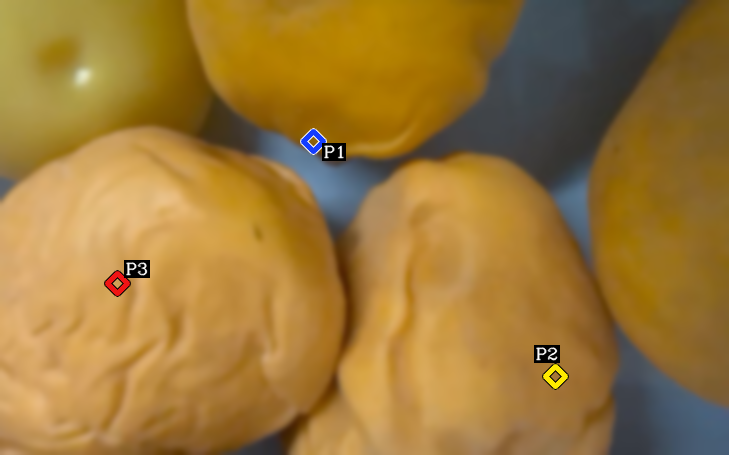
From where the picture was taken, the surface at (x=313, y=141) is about 0.09 m away.
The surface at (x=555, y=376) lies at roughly 0.09 m from the camera.
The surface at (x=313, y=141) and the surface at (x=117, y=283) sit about 0.04 m from each other.
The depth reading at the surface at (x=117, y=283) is 0.07 m.
